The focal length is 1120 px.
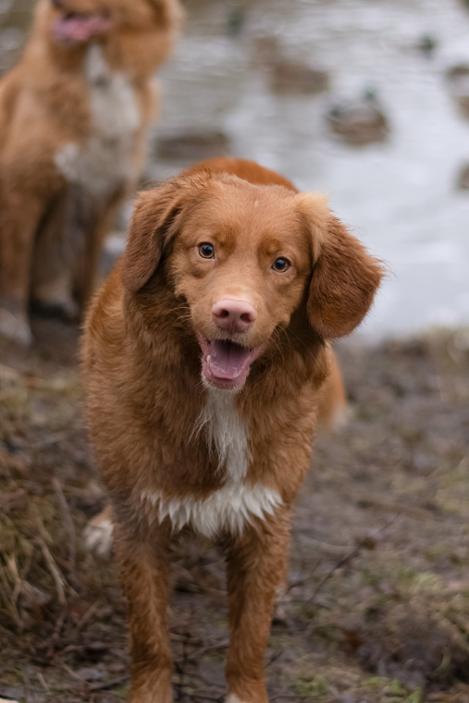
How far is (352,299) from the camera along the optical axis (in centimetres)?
299

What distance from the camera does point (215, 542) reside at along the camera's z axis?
334 cm

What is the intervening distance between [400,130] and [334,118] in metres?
0.74

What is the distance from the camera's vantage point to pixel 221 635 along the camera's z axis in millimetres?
3866

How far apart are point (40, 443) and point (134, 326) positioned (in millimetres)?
1410

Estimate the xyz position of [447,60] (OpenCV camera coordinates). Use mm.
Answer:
(2541, -3472, 13184)

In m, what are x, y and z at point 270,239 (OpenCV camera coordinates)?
(0.09, -0.29, 2.92)

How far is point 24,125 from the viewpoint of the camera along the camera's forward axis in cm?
583

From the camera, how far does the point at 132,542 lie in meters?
3.27

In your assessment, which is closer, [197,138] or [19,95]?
[19,95]

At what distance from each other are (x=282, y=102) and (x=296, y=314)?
8883 millimetres

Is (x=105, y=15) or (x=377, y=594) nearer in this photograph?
(x=377, y=594)

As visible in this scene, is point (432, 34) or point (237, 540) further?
point (432, 34)

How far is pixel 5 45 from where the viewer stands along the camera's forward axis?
11.5m

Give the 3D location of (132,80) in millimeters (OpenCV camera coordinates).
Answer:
(-549, -1461, 5948)

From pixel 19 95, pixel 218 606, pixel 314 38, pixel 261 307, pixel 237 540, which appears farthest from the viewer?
pixel 314 38

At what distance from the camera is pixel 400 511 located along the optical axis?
4.92 metres

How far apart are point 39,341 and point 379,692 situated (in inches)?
125

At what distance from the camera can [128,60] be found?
5.92 m

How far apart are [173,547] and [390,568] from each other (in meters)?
1.37

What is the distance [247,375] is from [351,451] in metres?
2.81

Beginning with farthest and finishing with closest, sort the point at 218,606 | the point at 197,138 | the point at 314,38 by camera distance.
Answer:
the point at 314,38 > the point at 197,138 > the point at 218,606

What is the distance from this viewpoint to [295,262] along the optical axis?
2972 mm
